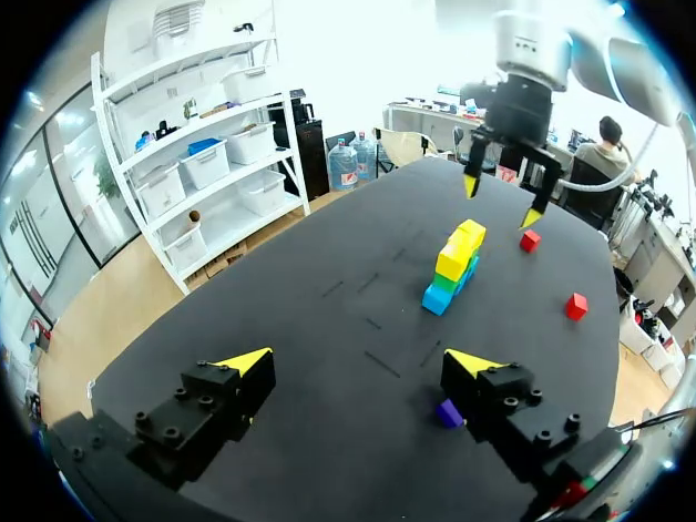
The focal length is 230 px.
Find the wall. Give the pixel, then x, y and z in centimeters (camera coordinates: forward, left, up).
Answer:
(457, 266), at (23.8, -12.0, -0.6)

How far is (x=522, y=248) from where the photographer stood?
365 mm

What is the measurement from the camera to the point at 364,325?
0.948 feet

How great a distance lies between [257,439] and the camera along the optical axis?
186 mm

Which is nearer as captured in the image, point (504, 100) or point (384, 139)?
point (504, 100)

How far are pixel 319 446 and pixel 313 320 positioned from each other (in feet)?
0.528

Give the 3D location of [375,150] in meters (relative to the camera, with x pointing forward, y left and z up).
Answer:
(1.909, -0.234, 0.990)

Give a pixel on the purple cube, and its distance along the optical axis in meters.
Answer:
(449, 413), 0.171 meters

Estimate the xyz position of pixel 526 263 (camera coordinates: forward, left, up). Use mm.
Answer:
(337, -328, -2)

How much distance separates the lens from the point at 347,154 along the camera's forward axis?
189.8 cm

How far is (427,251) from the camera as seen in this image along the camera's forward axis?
14.97 inches

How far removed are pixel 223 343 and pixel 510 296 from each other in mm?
428

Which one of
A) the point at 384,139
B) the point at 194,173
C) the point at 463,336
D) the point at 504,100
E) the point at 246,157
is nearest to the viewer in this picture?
the point at 504,100

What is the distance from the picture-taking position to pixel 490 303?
0.951 feet

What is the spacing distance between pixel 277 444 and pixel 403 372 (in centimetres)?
16.5

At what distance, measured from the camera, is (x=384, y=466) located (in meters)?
0.161

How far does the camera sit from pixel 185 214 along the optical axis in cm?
119.8

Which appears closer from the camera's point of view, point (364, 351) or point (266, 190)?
point (364, 351)

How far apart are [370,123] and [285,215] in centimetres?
150.4
